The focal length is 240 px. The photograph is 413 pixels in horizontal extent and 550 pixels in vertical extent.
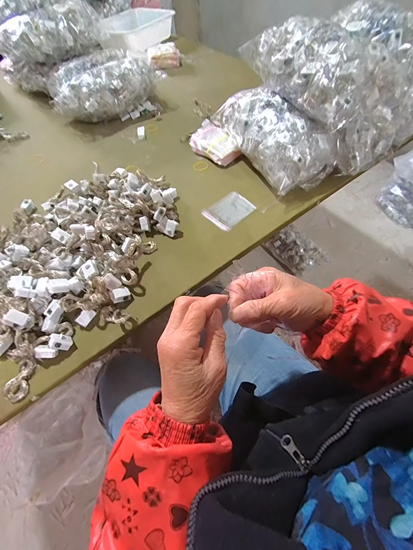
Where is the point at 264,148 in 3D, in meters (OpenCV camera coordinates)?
(0.111, -0.242, 0.457)

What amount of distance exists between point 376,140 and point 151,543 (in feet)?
2.172

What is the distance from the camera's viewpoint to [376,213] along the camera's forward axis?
1187 millimetres

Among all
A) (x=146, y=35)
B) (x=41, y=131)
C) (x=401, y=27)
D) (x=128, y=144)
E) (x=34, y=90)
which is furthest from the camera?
(x=146, y=35)

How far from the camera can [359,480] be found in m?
0.171

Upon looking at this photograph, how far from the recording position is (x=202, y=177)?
1.765 ft

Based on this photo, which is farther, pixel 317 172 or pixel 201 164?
pixel 201 164

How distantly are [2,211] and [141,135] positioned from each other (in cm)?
37.7

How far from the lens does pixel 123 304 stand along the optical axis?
1.243 ft

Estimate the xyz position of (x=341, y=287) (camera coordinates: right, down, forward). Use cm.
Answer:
(15.4, 1.4, 27.2)

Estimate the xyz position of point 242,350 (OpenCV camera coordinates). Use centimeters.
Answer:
(6.4, 13.6, 42.6)

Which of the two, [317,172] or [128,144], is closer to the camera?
[317,172]

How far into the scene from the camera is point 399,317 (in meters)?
0.245

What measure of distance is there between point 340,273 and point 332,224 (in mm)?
283

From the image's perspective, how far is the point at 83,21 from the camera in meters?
0.720

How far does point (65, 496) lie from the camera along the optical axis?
2.292ft

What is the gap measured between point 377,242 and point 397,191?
0.261 m

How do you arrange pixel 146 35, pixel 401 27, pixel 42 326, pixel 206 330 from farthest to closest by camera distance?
pixel 146 35 > pixel 401 27 > pixel 42 326 > pixel 206 330

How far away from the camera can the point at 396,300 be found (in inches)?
11.00

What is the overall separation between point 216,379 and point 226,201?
14.54 inches

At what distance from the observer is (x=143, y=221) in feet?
1.446

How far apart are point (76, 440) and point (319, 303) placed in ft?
2.949
